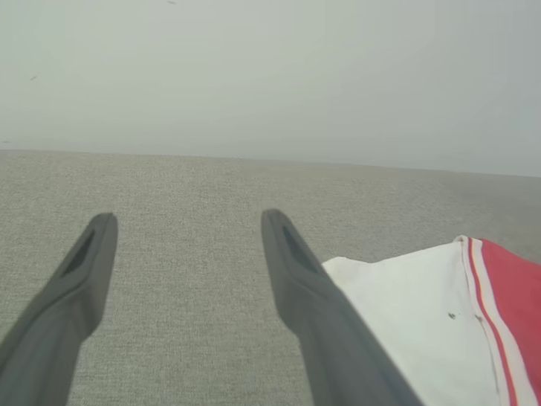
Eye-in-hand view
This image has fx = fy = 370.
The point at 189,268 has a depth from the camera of 27.3 cm.
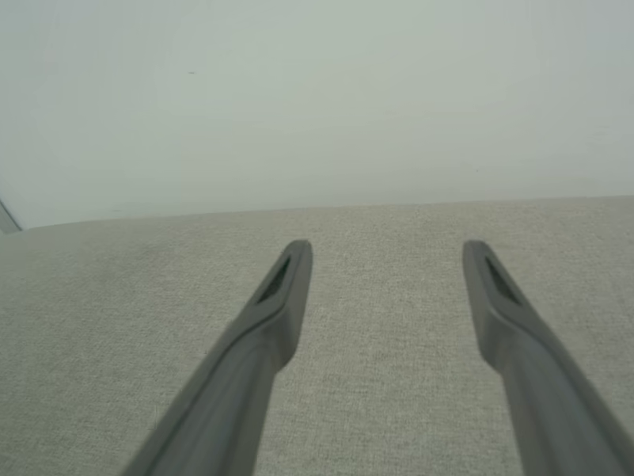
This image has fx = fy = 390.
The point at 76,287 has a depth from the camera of 43.0 cm.
